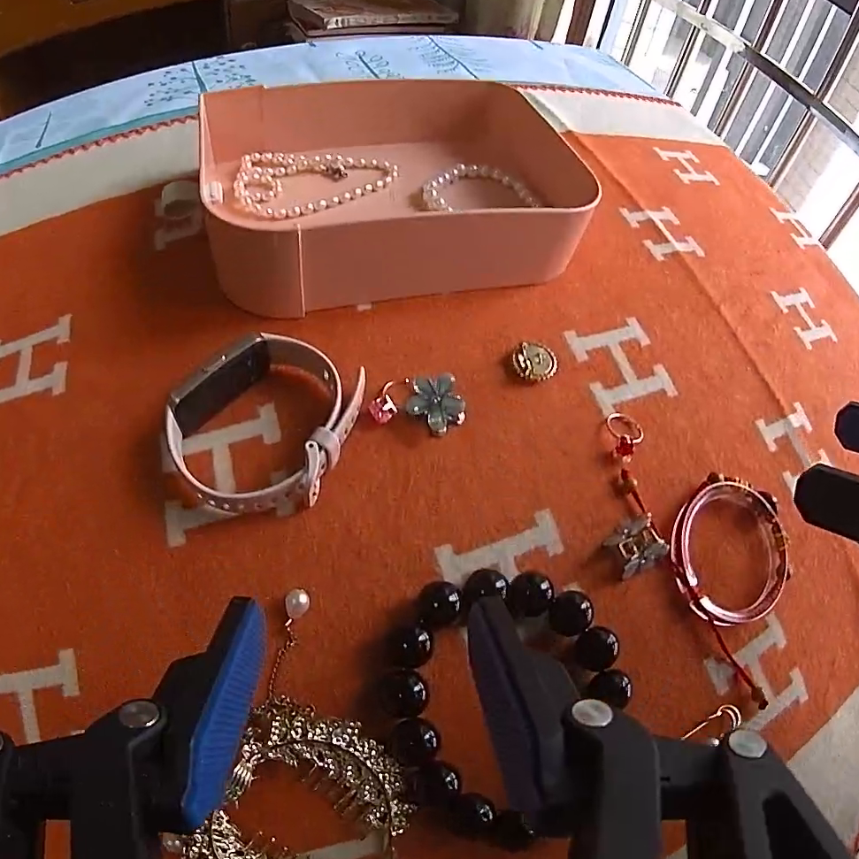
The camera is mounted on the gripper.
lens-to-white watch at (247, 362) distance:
7.6 inches.
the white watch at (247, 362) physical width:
2.4 inches.
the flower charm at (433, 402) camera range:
7.6 inches.
